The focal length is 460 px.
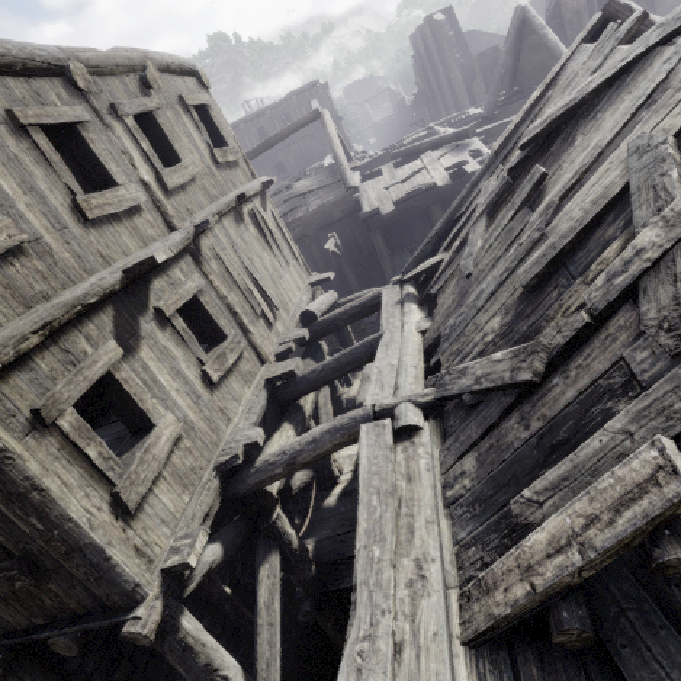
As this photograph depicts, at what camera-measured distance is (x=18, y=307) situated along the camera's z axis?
190 inches

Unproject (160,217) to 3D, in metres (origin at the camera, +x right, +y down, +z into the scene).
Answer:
(-2.85, -1.97, 7.58)

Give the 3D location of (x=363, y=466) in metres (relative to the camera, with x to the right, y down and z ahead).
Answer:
(0.26, 1.35, 4.95)

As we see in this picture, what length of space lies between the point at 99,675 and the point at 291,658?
4.12 m

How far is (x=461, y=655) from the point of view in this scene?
308 cm

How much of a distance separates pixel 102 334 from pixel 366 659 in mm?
4461

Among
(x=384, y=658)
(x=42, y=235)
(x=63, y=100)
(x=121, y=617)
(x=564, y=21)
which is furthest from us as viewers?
(x=564, y=21)

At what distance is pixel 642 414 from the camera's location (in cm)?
267

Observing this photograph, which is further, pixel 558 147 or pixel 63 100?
pixel 63 100

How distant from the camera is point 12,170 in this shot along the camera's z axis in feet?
17.7

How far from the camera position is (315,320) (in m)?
10.3

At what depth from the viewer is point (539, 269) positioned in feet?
14.8

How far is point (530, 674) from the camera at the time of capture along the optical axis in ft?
9.25

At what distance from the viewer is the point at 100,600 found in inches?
189

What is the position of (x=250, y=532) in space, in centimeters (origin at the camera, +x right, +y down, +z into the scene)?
(-130, 280, 684)

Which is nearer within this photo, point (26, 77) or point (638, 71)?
point (638, 71)

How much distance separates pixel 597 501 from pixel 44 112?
725 cm

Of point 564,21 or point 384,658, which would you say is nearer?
point 384,658

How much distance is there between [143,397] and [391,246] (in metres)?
14.8

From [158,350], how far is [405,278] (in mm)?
4541

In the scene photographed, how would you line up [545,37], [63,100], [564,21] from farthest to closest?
[564,21], [545,37], [63,100]

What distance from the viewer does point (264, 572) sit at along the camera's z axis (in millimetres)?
6669

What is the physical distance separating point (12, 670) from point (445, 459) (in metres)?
5.45
